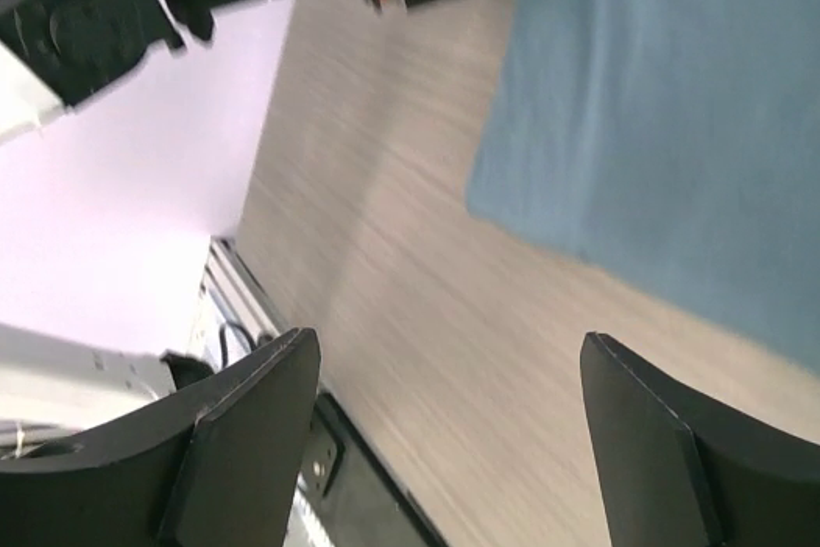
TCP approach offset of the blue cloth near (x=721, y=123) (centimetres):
17
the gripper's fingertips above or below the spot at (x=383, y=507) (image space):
above
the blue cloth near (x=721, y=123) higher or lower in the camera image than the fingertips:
higher
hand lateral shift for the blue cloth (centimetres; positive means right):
13
